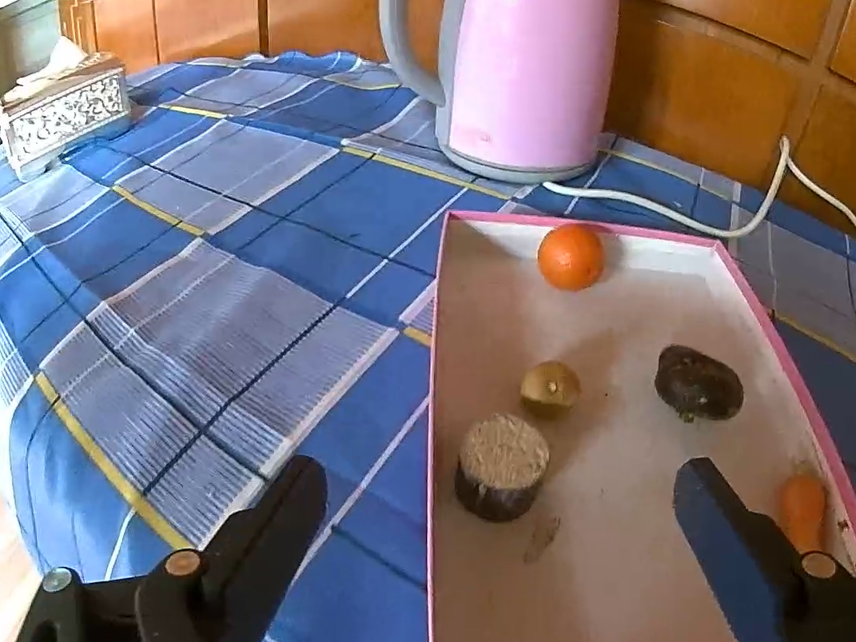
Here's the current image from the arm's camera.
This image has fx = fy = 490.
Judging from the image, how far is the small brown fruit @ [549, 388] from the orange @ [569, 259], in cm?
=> 9.1 centimetres
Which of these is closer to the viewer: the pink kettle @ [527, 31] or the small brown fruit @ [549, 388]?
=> The small brown fruit
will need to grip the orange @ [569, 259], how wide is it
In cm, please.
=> 4.1 centimetres
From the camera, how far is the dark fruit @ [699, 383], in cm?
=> 21.5 centimetres
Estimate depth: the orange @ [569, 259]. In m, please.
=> 0.273 metres
